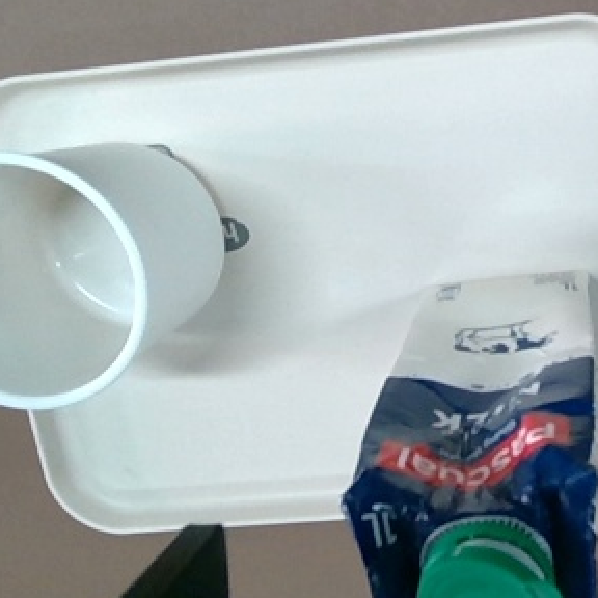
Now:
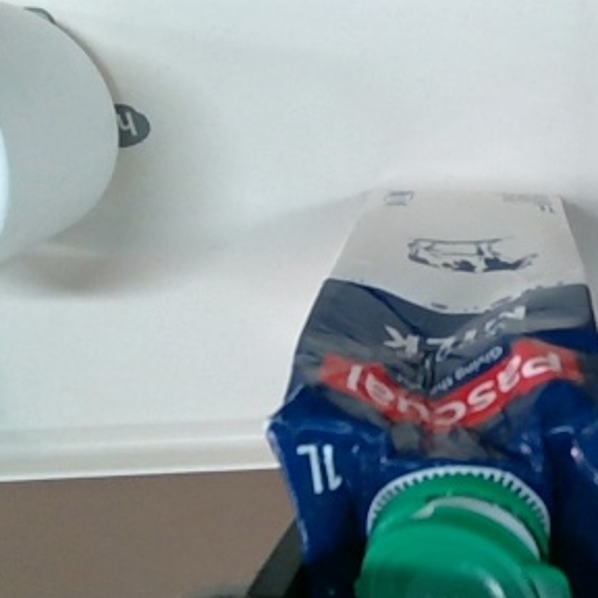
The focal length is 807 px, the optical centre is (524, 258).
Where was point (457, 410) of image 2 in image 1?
[484, 472]
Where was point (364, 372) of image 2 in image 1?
[411, 453]
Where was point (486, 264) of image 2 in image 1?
[518, 344]
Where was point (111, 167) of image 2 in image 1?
[219, 269]
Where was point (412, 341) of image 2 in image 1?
[455, 419]
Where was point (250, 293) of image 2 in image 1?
[334, 368]
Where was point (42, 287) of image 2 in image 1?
[166, 369]
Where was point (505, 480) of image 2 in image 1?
[512, 523]
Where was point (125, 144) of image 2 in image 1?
[230, 249]
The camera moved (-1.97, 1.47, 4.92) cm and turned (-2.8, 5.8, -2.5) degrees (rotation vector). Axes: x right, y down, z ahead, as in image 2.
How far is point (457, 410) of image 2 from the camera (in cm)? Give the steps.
Same point in image 1: (484, 472)
Lens distortion: small
Without the rotation = (484, 472) rotated by (2.8, -5.8, 2.5) degrees = (394, 429)
Parallax in x = 394 − 457 = -63 px
Pixels from centre = 394 − 524 = -130 px
Depth = (focal length × move right − pixels from centre × move ahead) ÷ parallax = (807 × (-1.97) − (-130) × 4.92) ÷ (-63) = (-1589.79 − (-639.6)) ÷ (-63) = -950.19 ÷ (-63) = 15.1 cm
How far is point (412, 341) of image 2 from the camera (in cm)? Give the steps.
Same point in image 1: (455, 419)
Lens distortion: small
Without the rotation = (455, 419) rotated by (2.8, -5.8, 2.5) degrees = (366, 375)
Parallax in x = 366 − 412 = -46 px
Pixels from centre = 366 − 524 = -158 px
Depth = (focal length × move right − pixels from centre × move ahead) ÷ parallax = (807 × (-1.97) − (-158) × 4.92) ÷ (-46) = (-1589.79 − (-777.36)) ÷ (-46) = -812.43 ÷ (-46) = 17.7 cm
